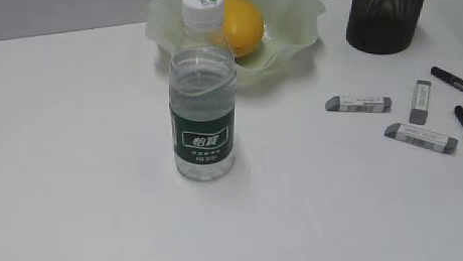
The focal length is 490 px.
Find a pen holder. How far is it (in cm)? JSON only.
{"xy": [386, 7], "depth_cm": 56.7}
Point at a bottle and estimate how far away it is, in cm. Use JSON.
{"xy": [202, 64], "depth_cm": 40.2}
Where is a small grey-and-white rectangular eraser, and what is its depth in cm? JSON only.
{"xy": [424, 86], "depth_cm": 53.9}
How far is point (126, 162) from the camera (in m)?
0.510
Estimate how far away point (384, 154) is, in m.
0.489
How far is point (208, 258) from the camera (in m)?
0.422
